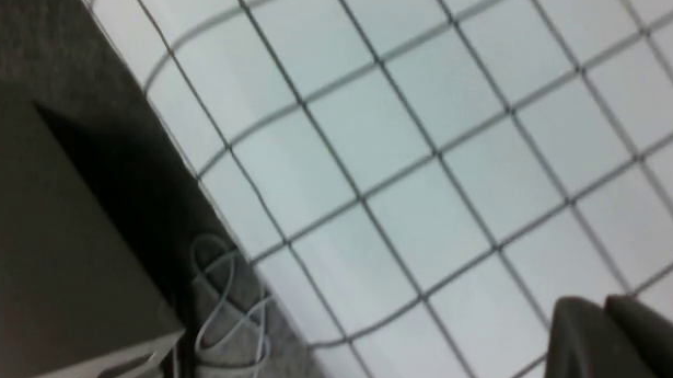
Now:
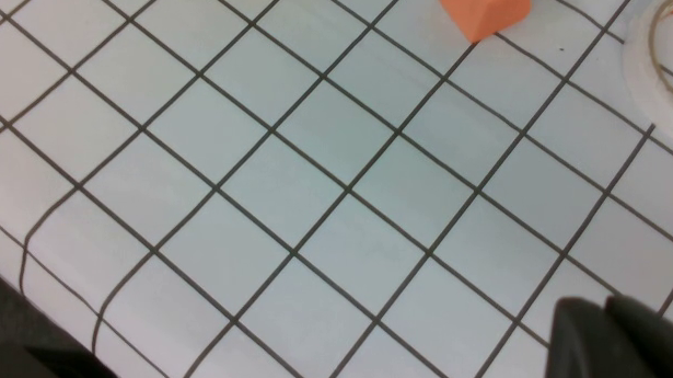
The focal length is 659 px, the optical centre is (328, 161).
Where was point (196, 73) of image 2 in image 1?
out of view
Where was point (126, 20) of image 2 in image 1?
out of view
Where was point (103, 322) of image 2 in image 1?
[171, 56]
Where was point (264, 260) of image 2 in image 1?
[348, 56]
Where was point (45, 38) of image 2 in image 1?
out of view
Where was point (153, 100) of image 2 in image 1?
out of view
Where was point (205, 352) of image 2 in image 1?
[264, 120]
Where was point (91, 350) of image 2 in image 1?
[146, 82]
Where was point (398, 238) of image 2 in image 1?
[486, 85]
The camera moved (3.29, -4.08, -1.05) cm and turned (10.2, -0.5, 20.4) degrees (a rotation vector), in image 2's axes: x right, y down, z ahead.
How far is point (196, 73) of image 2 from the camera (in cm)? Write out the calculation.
Same point in image 1: out of view, so can't triangulate
Depth by eye ≈ 33.5 cm
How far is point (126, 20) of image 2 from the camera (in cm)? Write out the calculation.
Same point in image 1: out of view, so can't triangulate
Depth by eye ≈ 34.5 cm
